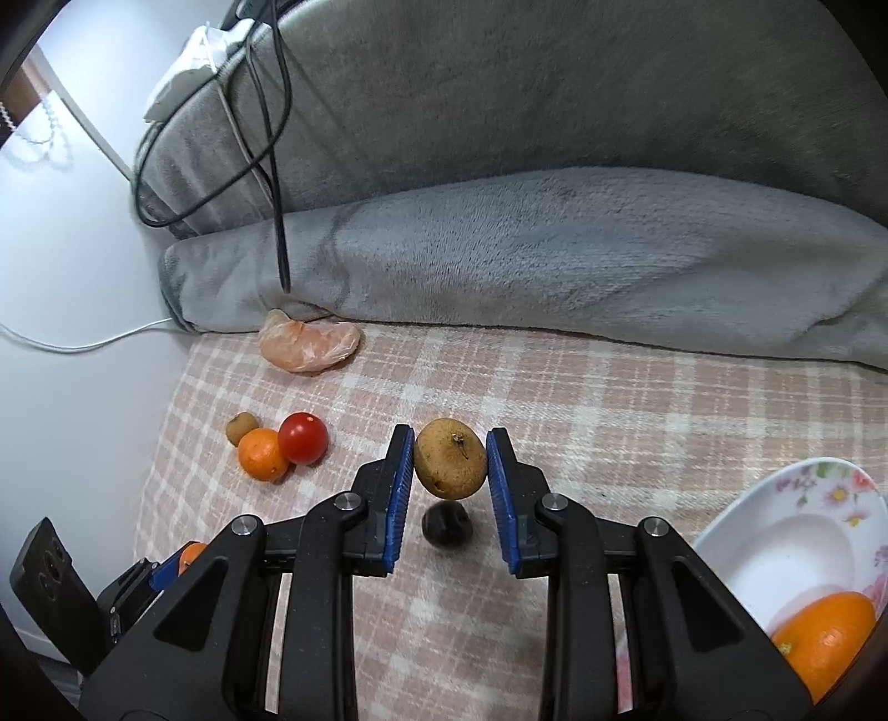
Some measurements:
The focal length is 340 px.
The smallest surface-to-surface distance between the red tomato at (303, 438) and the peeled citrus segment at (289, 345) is 1.4in.
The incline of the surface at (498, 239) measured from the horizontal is 35 deg.
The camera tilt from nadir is 33 deg.
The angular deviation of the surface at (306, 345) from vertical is 78 deg.
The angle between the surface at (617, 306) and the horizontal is 64 deg.
